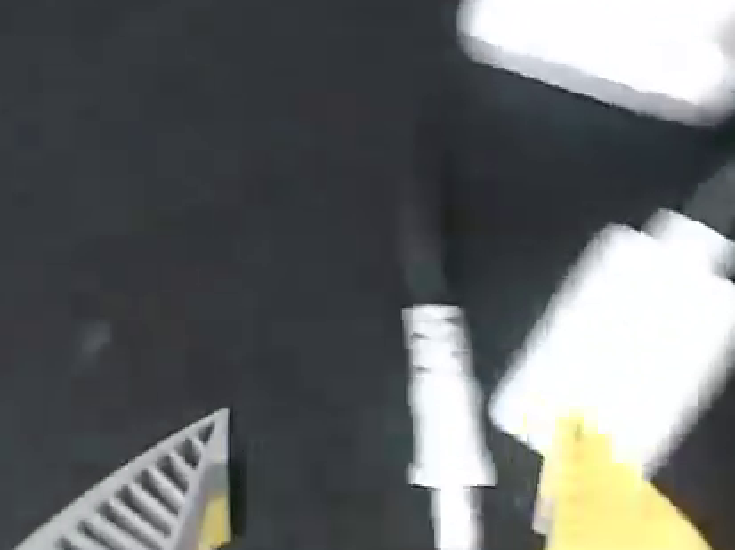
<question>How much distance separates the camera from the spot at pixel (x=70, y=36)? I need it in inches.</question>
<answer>8.0 in</answer>
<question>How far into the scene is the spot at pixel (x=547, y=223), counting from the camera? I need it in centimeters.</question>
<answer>19.2 cm</answer>
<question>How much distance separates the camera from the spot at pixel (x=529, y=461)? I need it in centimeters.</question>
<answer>19.2 cm</answer>
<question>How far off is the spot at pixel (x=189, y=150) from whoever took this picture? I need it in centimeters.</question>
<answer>19.9 cm</answer>
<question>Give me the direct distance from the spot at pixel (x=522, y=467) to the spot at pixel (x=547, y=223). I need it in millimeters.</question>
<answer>57 mm</answer>
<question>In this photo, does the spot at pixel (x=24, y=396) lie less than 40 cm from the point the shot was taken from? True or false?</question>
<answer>True</answer>
